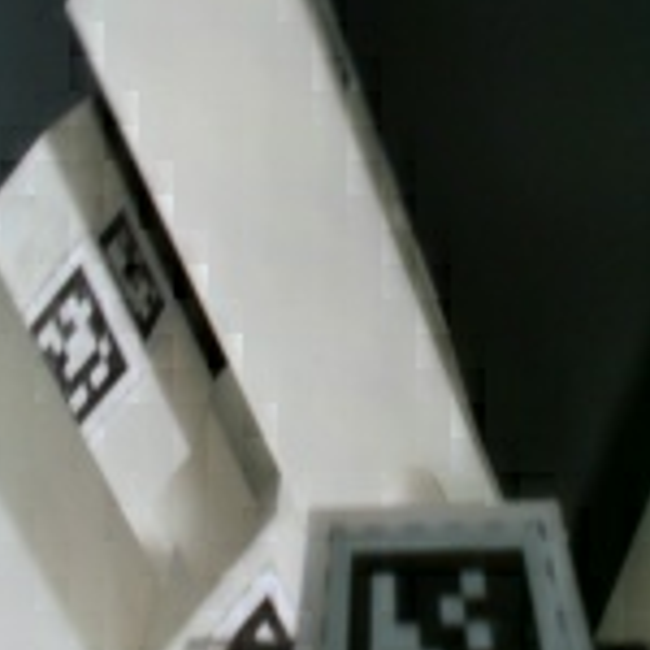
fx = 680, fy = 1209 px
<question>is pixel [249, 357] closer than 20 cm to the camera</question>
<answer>yep</answer>
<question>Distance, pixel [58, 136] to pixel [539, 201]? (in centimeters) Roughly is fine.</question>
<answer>14 cm</answer>
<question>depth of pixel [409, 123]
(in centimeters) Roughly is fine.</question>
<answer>21 cm</answer>
